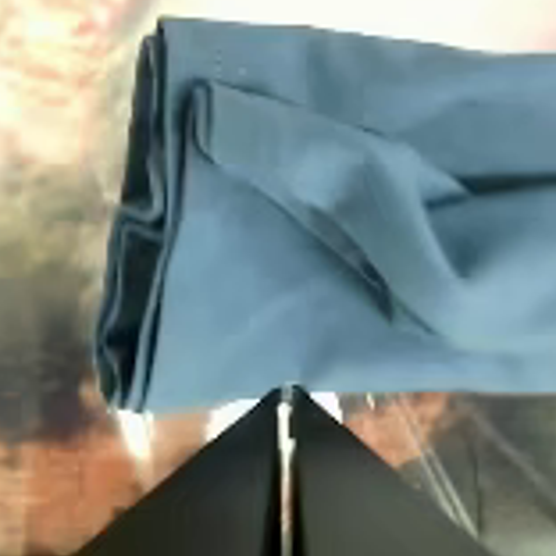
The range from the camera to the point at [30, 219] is 25.8 cm.
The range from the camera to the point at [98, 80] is 23.7 cm.
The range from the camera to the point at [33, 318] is 28.0 cm.
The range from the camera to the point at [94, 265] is 27.2 cm.
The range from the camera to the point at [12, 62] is 22.9 cm.
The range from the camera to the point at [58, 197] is 25.5 cm.
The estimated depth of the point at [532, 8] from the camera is 25.4 cm.
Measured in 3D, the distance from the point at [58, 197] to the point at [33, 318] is 4.7 cm.
